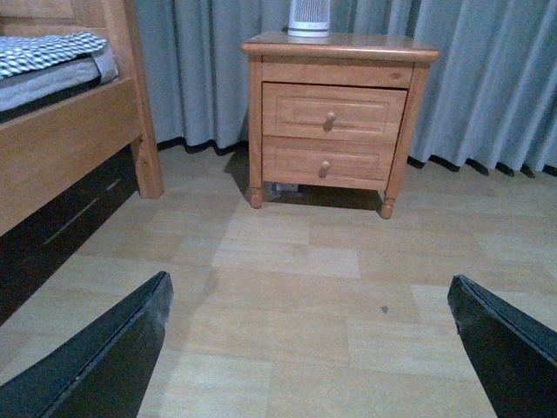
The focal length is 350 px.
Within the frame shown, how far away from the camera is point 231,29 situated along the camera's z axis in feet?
3.822

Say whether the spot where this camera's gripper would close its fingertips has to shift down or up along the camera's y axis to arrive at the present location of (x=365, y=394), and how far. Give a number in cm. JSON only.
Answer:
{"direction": "down", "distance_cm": 28.9}

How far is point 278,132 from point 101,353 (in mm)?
933

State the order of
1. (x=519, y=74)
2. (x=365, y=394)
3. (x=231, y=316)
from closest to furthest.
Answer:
(x=365, y=394), (x=231, y=316), (x=519, y=74)

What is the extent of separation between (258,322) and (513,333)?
68.5cm

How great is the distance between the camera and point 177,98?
1.329 meters

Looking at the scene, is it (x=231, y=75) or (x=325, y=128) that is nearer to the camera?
(x=325, y=128)

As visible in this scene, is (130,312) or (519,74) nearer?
(130,312)

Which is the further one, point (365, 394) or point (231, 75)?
point (231, 75)

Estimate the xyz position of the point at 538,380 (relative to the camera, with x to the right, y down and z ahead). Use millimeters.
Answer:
(54, 34, 71)

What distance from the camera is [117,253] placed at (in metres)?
0.906

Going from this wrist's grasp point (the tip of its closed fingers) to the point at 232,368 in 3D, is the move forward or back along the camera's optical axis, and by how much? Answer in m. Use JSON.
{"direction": "forward", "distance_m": 0.530}

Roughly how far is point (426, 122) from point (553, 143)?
1.573ft

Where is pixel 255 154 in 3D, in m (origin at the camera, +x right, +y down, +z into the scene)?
(-0.065, -0.171, 0.999)

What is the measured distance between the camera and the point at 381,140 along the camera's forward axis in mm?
939

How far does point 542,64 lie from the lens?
114.8 cm

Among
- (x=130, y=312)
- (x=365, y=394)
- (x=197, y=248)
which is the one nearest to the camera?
(x=130, y=312)

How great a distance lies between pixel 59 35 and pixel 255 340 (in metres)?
0.900

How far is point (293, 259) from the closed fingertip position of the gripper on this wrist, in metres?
0.811

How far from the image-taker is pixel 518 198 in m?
1.222

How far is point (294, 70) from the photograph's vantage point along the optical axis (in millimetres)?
864

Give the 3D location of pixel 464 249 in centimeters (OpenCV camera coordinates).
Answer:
(51.7, 9.8, 95.8)

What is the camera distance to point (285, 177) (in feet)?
3.407

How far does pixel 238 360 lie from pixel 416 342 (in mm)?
352

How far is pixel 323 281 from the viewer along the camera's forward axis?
0.837 metres

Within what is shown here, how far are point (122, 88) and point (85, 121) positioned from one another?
0.161 m

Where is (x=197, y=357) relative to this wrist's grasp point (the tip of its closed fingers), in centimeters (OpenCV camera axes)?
(-15.9, 24.7, 54.7)
